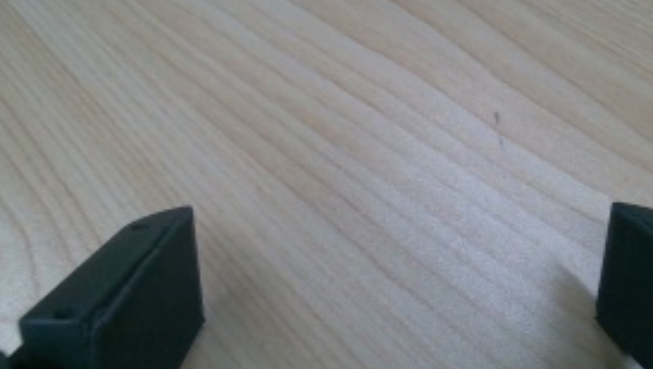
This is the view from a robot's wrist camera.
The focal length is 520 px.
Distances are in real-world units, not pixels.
I want to know how far pixel 294,172 is from pixel 170,177.
Somewhere around 0.028 meters.
I want to know how far pixel 208,15 is from pixel 75,77.
Somewhere around 0.039 meters.
I want to know how far pixel 401,213 is from pixel 463,365.
Somewhere around 0.034 meters.
In this image, which is closer: pixel 170,177 or pixel 463,365?
Pixel 463,365 is the nearer one.
Compute the depth of pixel 401,213 in camera coordinates.
It's 0.113 meters away.
